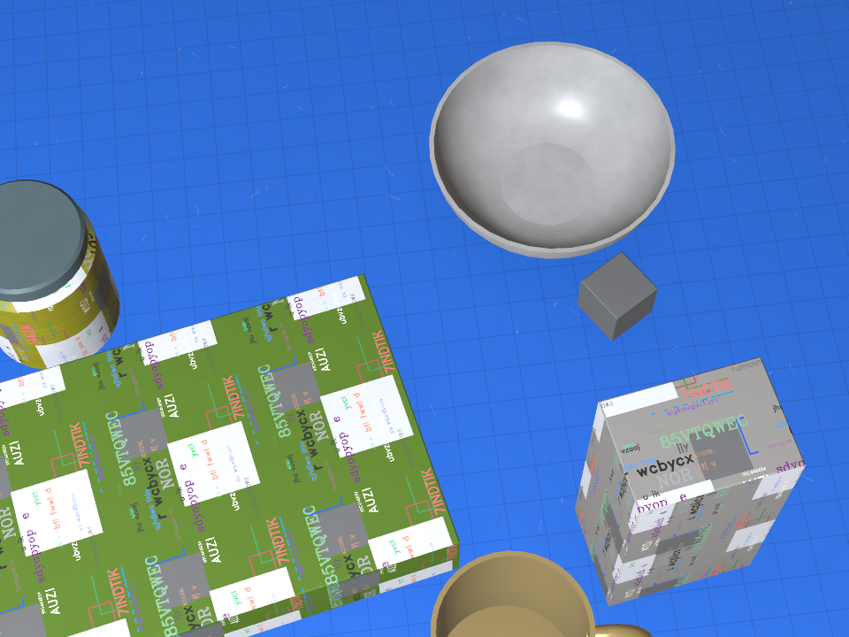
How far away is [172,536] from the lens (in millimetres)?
980

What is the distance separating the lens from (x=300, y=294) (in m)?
1.048

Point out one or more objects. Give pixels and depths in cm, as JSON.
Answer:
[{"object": "bowl", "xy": [552, 149], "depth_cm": 114.6}]

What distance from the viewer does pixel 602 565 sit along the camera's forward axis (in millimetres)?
995

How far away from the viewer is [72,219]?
1.004 meters

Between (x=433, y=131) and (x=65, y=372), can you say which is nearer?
(x=65, y=372)

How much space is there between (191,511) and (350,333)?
14.7 centimetres

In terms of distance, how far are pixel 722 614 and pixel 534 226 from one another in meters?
0.284

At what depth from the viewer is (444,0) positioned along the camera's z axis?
1.205 m

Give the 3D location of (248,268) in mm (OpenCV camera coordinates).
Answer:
(-116, -33, 1113)

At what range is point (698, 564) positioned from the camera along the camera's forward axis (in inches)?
38.70

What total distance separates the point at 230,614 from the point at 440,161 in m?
0.330

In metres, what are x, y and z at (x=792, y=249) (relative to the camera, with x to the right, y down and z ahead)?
(0.245, -0.046, 1.116)

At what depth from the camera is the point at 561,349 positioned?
1086 mm

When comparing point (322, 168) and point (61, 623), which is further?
point (322, 168)

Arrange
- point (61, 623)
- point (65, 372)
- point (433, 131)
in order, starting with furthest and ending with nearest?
point (433, 131) → point (65, 372) → point (61, 623)

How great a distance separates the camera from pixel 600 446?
2.981 feet

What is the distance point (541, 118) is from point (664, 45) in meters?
0.112
